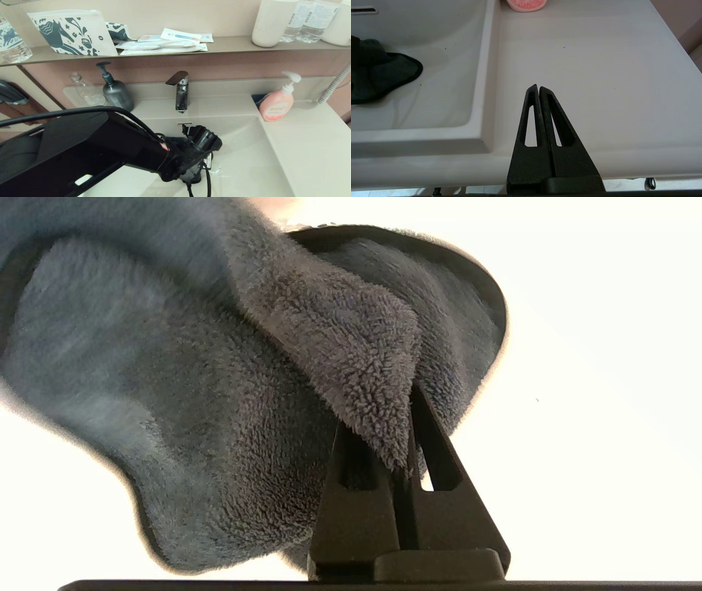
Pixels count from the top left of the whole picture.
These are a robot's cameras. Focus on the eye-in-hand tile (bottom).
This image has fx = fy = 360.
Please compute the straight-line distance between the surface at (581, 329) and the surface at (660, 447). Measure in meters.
0.077 m or so.
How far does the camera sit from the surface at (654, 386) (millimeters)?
174 mm.
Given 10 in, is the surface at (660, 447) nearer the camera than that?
yes
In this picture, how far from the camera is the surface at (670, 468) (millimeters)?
It's about 184 mm away.
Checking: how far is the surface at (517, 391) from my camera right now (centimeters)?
It's roughly 17.9 cm from the lens.
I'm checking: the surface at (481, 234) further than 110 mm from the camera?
yes
